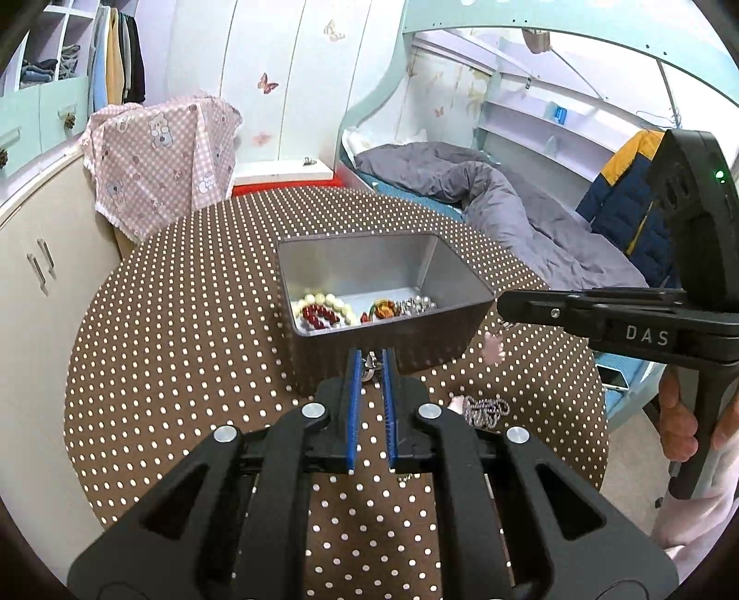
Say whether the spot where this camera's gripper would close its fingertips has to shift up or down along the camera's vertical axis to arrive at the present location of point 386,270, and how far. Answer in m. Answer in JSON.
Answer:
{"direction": "up", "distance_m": 0.049}

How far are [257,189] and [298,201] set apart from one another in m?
1.104

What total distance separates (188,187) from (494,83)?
221.3cm

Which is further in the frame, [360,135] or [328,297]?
[360,135]

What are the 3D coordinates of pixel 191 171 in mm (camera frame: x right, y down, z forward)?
(-617, -395, 787)

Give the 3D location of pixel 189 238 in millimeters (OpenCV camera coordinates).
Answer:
(-222, -58, 295)

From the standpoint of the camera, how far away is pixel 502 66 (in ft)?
5.055

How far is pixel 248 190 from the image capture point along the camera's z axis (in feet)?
4.309

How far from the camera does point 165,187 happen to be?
769 millimetres

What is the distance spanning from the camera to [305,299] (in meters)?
0.245

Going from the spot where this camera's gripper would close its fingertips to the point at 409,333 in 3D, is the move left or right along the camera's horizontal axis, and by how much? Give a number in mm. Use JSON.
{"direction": "right", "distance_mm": 24}

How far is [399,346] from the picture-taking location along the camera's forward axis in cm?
17.9

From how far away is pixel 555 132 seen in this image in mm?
1364

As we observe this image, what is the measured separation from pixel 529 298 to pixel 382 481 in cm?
14.0

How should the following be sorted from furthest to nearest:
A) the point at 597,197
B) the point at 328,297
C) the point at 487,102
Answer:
1. the point at 487,102
2. the point at 597,197
3. the point at 328,297

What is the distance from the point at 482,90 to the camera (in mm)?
1724

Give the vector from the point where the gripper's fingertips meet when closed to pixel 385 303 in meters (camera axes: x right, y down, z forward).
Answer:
(0.014, -0.019, 0.124)

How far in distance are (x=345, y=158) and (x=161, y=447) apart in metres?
1.731

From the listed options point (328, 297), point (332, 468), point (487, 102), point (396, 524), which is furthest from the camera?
point (487, 102)

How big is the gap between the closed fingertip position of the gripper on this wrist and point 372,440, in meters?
0.075

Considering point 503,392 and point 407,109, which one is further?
point 407,109

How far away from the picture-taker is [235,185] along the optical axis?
1292 millimetres

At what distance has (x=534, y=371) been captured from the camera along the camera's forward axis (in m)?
0.230

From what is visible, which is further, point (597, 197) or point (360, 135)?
point (360, 135)

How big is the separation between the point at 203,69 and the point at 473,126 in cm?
196.3

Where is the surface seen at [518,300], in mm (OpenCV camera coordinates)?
(88, 8, 153)

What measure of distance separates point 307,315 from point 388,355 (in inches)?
4.93
